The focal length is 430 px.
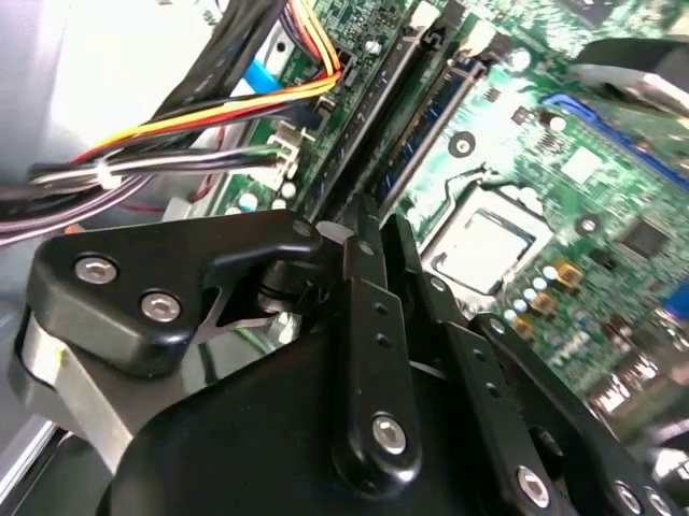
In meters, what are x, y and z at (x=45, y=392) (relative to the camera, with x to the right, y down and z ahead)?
(-0.056, 0.026, 0.080)

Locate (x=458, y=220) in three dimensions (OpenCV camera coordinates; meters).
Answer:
(0.053, -0.015, 0.196)

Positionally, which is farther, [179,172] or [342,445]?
[179,172]

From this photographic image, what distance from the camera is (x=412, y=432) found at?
0.07m

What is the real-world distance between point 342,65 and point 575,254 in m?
0.14

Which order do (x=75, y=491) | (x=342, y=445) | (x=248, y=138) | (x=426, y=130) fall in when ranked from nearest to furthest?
(x=342, y=445) < (x=426, y=130) < (x=248, y=138) < (x=75, y=491)

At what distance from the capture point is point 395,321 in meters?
0.09

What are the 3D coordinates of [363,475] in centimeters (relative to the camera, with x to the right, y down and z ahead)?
(0.3, 3.1, 6.0)

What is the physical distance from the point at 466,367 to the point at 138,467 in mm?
63

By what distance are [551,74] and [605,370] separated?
173 millimetres

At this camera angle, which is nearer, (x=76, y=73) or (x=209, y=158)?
(x=209, y=158)

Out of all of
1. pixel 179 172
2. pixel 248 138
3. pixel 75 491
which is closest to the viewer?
pixel 179 172

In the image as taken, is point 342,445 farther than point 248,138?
No

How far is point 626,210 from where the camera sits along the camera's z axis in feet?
0.65

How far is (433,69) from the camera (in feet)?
0.53

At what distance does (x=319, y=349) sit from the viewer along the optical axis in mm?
85

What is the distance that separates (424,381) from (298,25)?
10.5 centimetres

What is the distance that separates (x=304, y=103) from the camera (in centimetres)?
14.3

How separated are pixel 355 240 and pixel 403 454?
2.89 inches

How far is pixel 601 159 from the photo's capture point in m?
0.19

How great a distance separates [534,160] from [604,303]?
0.307 feet

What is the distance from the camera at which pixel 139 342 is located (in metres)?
0.07

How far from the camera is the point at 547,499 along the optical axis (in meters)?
0.07
